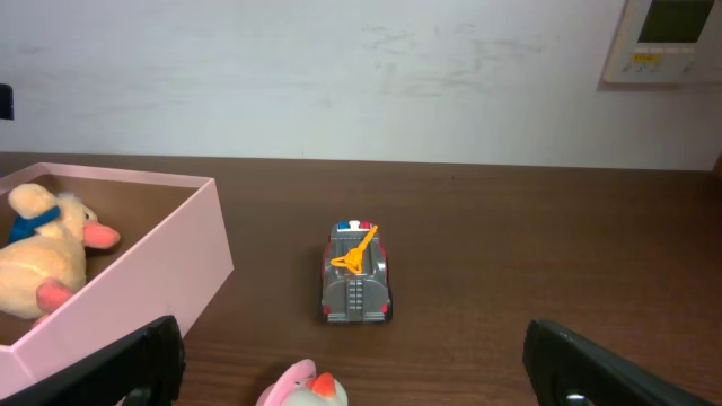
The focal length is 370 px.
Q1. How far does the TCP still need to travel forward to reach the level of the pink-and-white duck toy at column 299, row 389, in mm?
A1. The pink-and-white duck toy at column 299, row 389: 82 mm.

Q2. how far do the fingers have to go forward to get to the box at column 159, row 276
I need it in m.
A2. Estimated 0.141 m.

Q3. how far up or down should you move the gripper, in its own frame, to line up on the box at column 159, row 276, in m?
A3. Move the gripper 0.085 m down.

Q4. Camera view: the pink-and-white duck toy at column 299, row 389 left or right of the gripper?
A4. Confirmed: left.

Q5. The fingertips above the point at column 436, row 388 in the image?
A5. Yes.

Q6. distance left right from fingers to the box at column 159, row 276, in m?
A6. Estimate: 0.142 m left.

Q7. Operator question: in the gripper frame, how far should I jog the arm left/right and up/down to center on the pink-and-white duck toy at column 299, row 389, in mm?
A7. Shift 36 mm left and 125 mm down.

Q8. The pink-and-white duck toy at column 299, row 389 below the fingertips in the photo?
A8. Yes.

